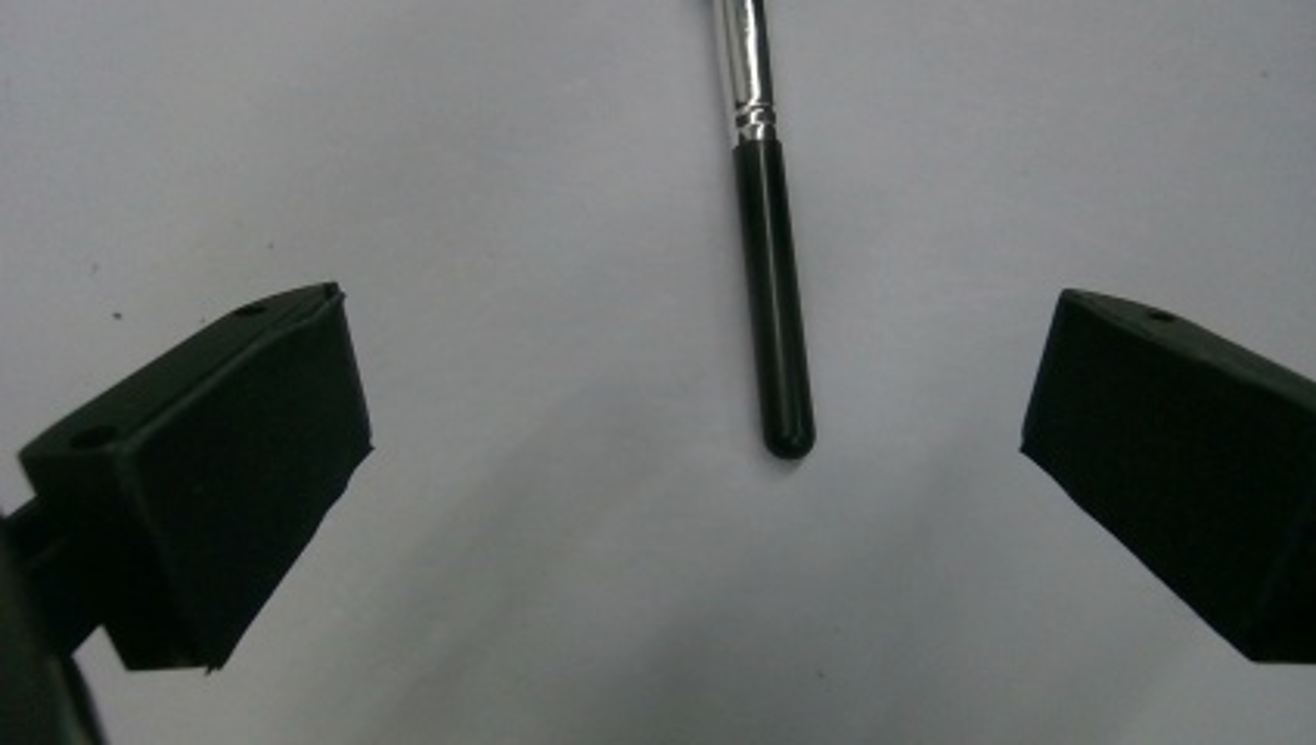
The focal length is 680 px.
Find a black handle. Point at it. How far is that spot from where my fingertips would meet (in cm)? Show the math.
Where the fingertips would meet: pixel (688, 343), depth: about 10.8 cm
Black handle: pixel (761, 172), depth: about 16.1 cm
Ahead = object depth - fingertip depth = 16.1 - 10.8 = 5.3 cm
Right of the fingertips: about 2.0 cm
Down from the fingertips: about -4.3 cm
Total distance = sqrt(ahead^2 + right^2 + down^2) = sqrt(5.3^2 + 2.0^2 + (-4.3)^2) = 7.1 cm
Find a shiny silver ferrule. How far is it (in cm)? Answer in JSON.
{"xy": [737, 35], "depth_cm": 17.4}
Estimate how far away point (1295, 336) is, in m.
0.165
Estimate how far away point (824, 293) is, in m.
0.164
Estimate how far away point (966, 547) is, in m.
0.155
